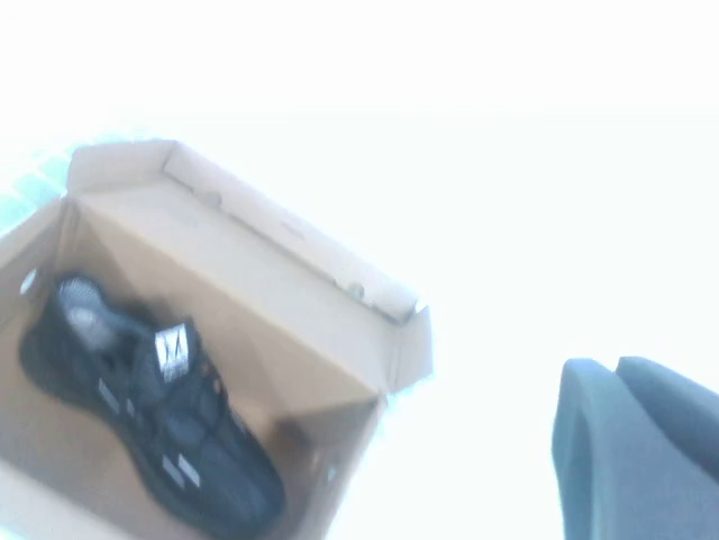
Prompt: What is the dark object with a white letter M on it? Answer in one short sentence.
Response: It is a shoe.

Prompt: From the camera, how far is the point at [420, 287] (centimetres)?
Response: 76.3 cm

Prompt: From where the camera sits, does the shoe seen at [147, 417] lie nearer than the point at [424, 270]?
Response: yes

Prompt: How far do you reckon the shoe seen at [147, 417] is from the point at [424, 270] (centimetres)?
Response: 35.2 cm

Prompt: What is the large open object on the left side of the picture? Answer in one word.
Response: Box

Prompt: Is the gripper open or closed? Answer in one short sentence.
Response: The gripper looks closed.

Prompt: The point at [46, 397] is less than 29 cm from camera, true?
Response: no

